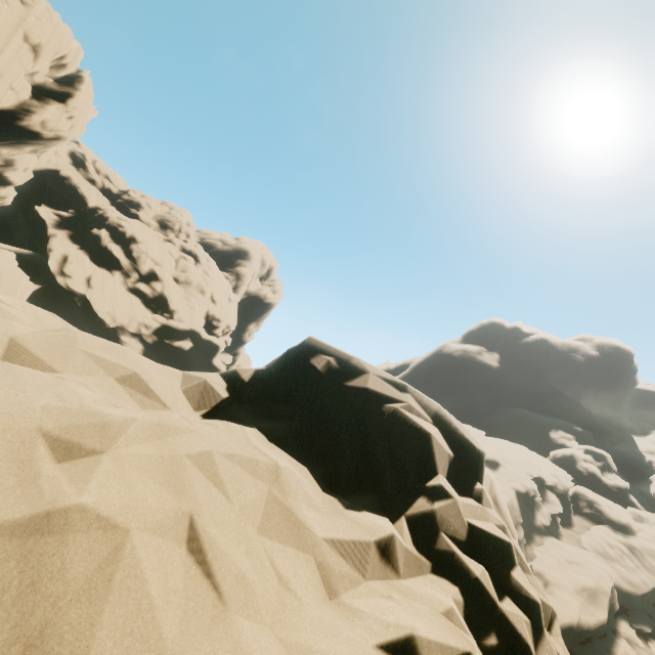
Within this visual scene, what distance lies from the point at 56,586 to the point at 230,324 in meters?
52.3

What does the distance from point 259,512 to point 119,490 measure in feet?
3.96

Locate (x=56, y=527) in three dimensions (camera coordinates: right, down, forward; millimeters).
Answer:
(-1363, 1008, 1649)

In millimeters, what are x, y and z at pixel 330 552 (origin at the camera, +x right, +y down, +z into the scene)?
(23, 2006, 2924)

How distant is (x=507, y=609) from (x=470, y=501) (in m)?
1.14

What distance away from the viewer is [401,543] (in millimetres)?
3412

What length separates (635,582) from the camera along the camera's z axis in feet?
90.6

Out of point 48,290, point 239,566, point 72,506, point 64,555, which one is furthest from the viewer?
point 48,290

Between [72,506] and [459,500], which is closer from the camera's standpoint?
[72,506]

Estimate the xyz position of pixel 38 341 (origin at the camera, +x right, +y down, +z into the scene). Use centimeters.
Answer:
(-269, 13, 304)

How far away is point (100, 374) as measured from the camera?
317 centimetres

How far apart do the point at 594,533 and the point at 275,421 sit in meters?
42.4

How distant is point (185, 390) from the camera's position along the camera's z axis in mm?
4105

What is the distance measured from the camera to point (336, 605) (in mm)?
2600

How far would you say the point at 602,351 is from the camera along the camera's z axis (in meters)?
68.9

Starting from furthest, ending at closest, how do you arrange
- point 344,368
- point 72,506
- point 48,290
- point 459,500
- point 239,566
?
point 48,290, point 344,368, point 459,500, point 239,566, point 72,506

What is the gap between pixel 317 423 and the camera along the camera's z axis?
14.6ft

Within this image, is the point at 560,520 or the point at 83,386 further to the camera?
the point at 560,520

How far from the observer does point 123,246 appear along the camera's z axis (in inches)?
1618

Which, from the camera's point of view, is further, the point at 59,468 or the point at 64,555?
the point at 59,468

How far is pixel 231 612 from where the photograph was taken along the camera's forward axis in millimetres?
1948

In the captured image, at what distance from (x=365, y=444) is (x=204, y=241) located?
233 feet

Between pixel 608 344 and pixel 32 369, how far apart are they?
300 ft
